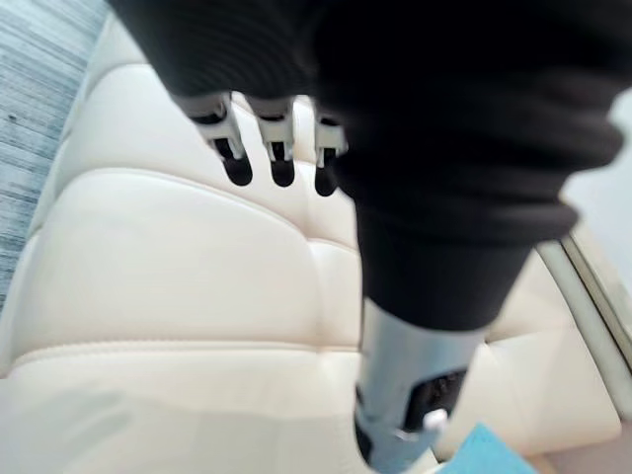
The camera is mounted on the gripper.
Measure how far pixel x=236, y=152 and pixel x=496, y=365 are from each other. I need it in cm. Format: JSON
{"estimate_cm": 60.8}
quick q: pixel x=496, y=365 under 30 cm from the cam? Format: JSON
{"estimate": false}
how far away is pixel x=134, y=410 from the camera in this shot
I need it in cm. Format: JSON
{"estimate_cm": 20.2}
